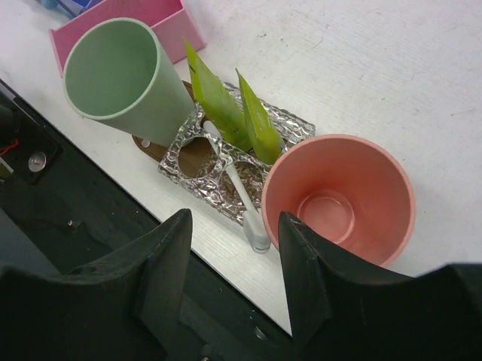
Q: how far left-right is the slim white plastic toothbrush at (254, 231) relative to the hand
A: Right: 0.5 in
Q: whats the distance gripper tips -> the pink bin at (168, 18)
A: 10.9 in
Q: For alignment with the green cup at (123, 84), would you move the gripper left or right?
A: Left
